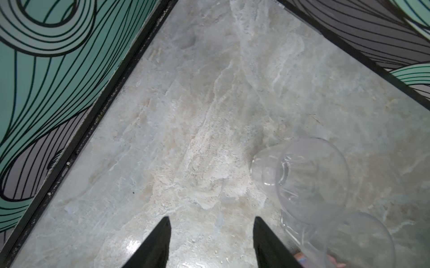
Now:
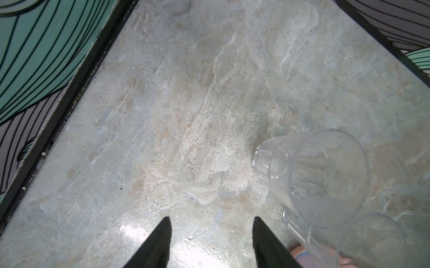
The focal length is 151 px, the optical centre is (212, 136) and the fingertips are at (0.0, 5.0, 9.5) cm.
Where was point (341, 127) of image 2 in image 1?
[332, 138]
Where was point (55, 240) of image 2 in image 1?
[74, 239]
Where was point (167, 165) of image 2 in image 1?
[173, 172]
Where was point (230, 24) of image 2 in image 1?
[228, 53]
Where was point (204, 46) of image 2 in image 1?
[206, 71]
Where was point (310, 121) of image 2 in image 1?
[302, 132]
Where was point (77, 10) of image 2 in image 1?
[105, 48]
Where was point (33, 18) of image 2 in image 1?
[74, 56]
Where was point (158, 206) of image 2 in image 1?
[165, 209]
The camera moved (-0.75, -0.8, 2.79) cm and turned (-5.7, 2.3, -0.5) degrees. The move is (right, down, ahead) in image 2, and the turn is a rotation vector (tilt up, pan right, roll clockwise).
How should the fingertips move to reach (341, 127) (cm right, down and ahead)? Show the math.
Same point in image 1: (332, 138)
Lens distortion: small
With the camera's turn undone = (332, 138) rotated by (5.7, -2.3, 0.5) degrees = (323, 124)
Parallax in x = 323 - 341 = -18 px
Pixels from centre = 323 - 212 = 111 px
Depth = (focal length × move right - pixels from centre × move ahead) / parallax = (151 × (-0.75) - 111 × 2.79) / (-18) = (-113.25 - 309.69) / (-18) = -422.94 / (-18) = 23.5 cm
Right of the camera ≈ 20.2 cm
Down from the camera ≈ -1.3 cm
Offset = (right, down, depth) - fingertips = (20.2, -1.3, 23.5) - (0.0, 5.0, 9.5) = (20.2, -6.3, 14.0) cm
Between the fingers? no
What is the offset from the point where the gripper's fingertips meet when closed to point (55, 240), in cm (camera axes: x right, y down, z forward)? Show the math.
Same point in image 1: (74, 239)
Lens distortion: small
With the camera's turn undone = (74, 239) rotated by (5.7, -2.3, 0.5) degrees = (71, 220)
Parallax in y = 220 - 240 = -20 px
Pixels from centre = 220 - 136 = 84 px
Depth = (focal length × move down - pixels from centre × move ahead) / parallax = (151 × (-0.8) - 84 × 2.79) / (-20) = (-120.8 - 234.36) / (-20) = -355.16 / (-20) = 17.8 cm
Right of the camera ≈ -18.6 cm
Down from the camera ≈ 11.6 cm
Offset = (right, down, depth) - fingertips = (-18.6, 11.6, 17.8) - (0.0, 5.0, 9.5) = (-18.6, 6.6, 8.3) cm
Between the fingers? no
